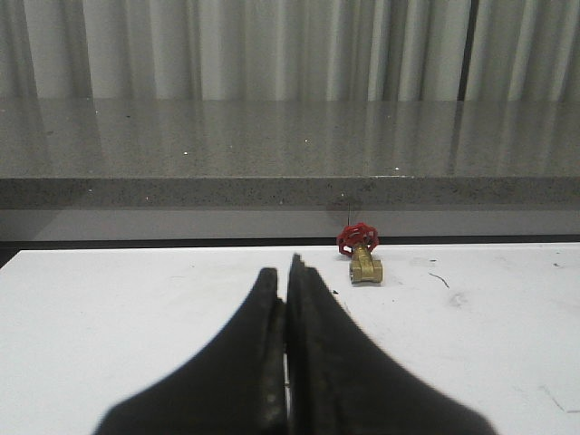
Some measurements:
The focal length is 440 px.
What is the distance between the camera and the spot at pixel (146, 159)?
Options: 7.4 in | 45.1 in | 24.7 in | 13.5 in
24.7 in
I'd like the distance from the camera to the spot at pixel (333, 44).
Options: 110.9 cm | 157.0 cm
110.9 cm
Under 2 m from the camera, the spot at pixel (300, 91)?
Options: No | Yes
Yes
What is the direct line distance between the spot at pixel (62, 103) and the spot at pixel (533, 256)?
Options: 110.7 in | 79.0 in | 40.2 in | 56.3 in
40.2 in
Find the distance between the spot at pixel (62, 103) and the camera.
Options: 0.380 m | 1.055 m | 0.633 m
1.055 m
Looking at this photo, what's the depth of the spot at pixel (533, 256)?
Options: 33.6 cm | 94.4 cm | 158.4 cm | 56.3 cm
56.3 cm
